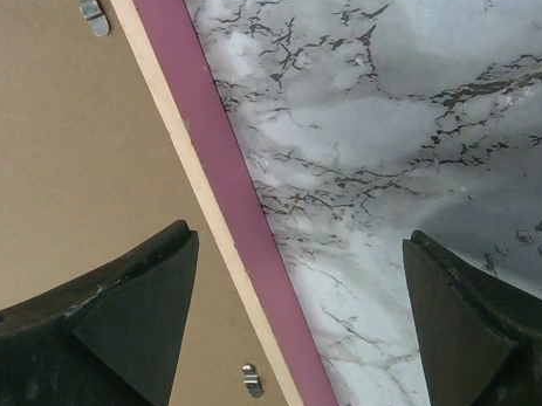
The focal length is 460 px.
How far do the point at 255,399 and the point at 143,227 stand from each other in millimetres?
138

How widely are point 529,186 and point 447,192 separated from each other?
0.97 inches

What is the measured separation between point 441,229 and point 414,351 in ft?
0.22

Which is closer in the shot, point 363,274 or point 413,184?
point 413,184

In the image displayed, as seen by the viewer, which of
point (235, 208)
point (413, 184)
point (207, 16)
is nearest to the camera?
point (413, 184)

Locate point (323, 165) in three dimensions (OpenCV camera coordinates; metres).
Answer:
(0.020, -0.014, 0.168)

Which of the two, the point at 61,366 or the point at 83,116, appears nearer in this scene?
the point at 61,366

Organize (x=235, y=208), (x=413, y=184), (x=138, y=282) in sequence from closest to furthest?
1. (x=138, y=282)
2. (x=413, y=184)
3. (x=235, y=208)

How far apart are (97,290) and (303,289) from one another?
13.7 centimetres

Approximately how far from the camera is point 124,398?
106mm

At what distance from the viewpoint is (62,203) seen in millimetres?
285

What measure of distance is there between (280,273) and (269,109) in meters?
0.08

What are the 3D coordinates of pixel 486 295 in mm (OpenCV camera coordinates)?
(43, 18, 88)

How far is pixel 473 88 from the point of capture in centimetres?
11.3

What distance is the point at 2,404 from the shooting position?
66mm

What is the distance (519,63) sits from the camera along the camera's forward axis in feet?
0.33

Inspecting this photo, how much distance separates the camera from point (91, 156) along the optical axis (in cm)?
25.4

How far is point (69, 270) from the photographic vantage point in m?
0.32

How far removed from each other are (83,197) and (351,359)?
0.571 feet

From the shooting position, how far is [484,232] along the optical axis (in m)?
0.13

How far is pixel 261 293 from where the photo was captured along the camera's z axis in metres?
0.21

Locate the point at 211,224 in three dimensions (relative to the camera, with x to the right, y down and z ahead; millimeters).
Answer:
(-25, 9, 204)

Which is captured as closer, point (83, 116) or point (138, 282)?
point (138, 282)
